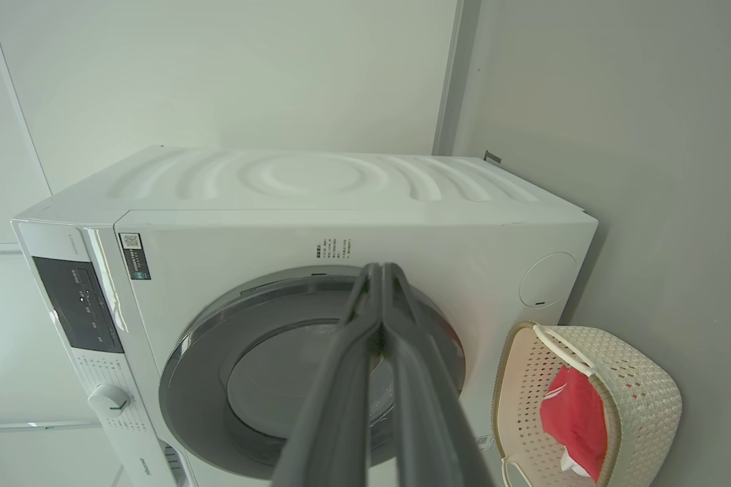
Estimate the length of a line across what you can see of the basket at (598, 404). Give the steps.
Real size ≈ 26.8 cm
Opposite edges: (494, 404), (681, 404)
Size in pixels = 681 − 494 = 187 px
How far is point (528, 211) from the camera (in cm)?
50.5
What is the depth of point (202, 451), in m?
0.523
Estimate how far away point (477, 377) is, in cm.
59.3
